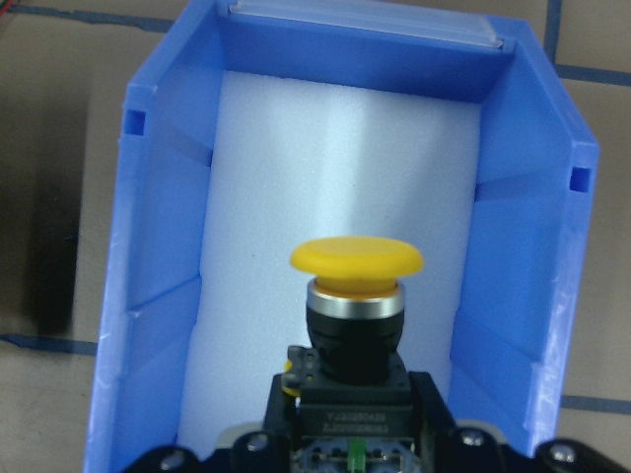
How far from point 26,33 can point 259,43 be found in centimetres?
18.9

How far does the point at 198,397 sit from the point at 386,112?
0.731ft

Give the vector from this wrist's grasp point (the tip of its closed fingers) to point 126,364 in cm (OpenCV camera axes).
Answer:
(-9.4, -0.2, 3.9)

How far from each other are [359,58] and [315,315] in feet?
0.625

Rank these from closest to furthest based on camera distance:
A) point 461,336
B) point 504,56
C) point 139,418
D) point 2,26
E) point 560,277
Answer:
1. point 560,277
2. point 139,418
3. point 504,56
4. point 461,336
5. point 2,26

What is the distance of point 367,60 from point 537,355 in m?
0.187

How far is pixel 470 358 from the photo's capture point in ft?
0.893

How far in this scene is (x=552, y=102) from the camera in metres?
0.214

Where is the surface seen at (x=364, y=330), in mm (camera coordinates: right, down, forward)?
(14, 27, 133)

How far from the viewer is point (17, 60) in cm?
33.1

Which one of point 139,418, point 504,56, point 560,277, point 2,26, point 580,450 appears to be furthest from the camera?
point 2,26

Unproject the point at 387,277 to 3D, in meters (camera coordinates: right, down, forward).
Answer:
(0.021, 0.012, 0.138)

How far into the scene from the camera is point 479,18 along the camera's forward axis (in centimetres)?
27.4

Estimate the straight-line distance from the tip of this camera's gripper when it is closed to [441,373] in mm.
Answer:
162

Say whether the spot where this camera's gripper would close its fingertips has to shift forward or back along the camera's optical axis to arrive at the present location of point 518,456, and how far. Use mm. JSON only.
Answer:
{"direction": "back", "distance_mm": 48}

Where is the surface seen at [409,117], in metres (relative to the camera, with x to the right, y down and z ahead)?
(0.060, -0.077, 0.298)

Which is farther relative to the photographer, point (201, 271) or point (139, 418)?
point (201, 271)

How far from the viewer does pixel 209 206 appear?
0.977 feet

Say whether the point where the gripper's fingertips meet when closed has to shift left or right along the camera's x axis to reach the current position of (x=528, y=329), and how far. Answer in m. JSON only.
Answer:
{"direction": "right", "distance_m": 0.087}

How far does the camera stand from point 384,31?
0.260 metres

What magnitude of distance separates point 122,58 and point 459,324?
0.298 meters

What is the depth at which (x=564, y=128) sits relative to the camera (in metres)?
0.201

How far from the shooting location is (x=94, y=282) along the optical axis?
1.104 ft

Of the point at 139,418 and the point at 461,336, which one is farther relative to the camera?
the point at 461,336

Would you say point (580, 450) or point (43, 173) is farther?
point (43, 173)

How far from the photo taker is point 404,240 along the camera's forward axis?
0.983 ft

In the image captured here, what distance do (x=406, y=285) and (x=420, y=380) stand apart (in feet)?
0.506
